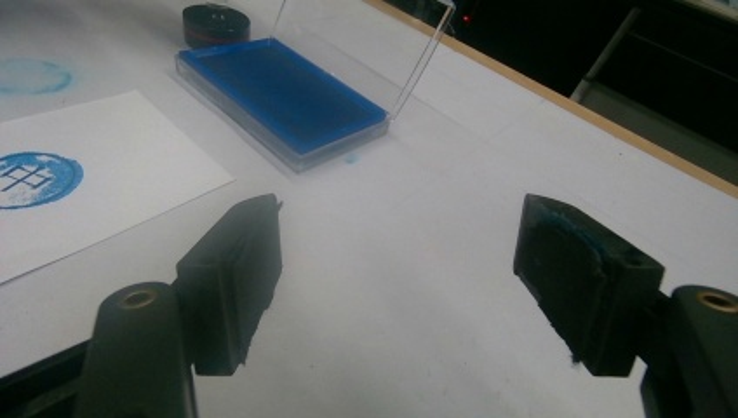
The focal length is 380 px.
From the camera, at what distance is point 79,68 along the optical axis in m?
0.25

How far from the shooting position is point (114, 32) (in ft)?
0.97

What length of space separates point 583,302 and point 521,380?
0.11m

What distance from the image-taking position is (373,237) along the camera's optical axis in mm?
205

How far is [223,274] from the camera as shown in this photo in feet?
0.21

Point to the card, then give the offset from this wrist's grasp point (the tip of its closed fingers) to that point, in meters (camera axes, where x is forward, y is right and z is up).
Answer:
(107, 175), offset (0.080, -0.142, 0.024)

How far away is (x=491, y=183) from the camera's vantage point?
26.8 centimetres

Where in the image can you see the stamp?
(214, 26)

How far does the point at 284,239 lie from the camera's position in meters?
0.19

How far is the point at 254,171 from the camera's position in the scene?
0.22 metres

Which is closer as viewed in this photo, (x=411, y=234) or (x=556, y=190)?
(x=411, y=234)

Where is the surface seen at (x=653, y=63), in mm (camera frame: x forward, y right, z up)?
(1315, 999, 509)

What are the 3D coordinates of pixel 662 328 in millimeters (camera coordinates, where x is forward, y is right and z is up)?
(64, 50, -20)

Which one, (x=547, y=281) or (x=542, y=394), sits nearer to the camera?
(x=547, y=281)

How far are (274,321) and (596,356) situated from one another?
0.395ft

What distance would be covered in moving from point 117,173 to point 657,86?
1.68 m

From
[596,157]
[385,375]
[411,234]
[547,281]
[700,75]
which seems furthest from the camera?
[700,75]

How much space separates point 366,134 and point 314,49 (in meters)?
0.10

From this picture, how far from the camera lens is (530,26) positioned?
158.7 centimetres
